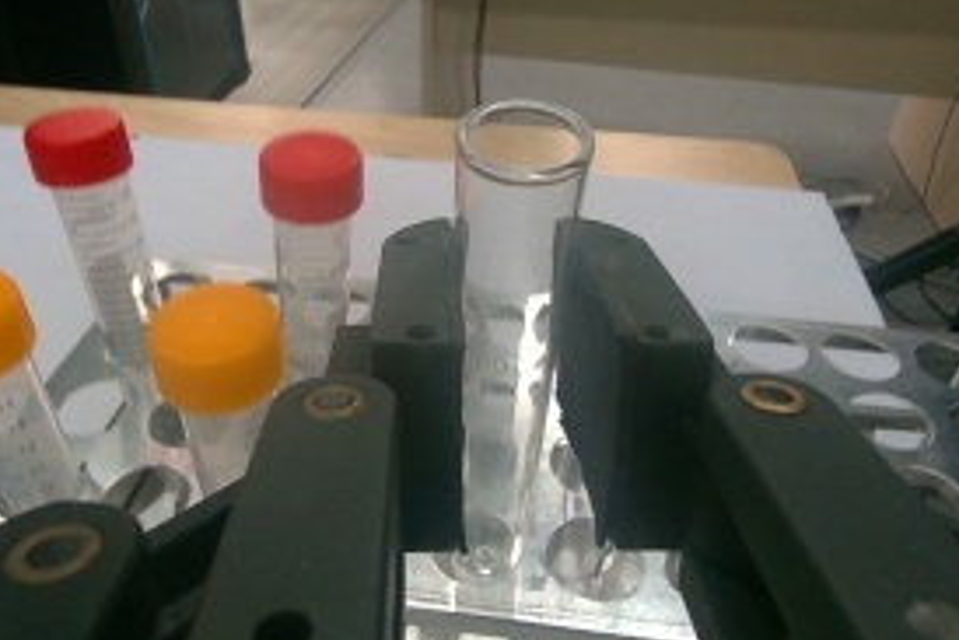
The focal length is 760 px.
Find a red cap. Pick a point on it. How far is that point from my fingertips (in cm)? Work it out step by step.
Where the fingertips would meet: pixel (514, 338), depth ≈ 11.2 cm
Red cap: pixel (309, 159), depth ≈ 15.3 cm
Ahead = object depth - fingertip depth = 15.3 - 11.2 = 4.1 cm
Right of the fingertips ≈ -3.8 cm
Down from the fingertips ≈ -3.3 cm
Total distance = sqrt(ahead^2 + right^2 + down^2) = sqrt(4.1^2 + (-3.8)^2 + (-3.3)^2) = 6.5 cm
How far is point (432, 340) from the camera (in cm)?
7.8
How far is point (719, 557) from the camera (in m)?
0.08
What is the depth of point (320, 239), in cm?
15.8
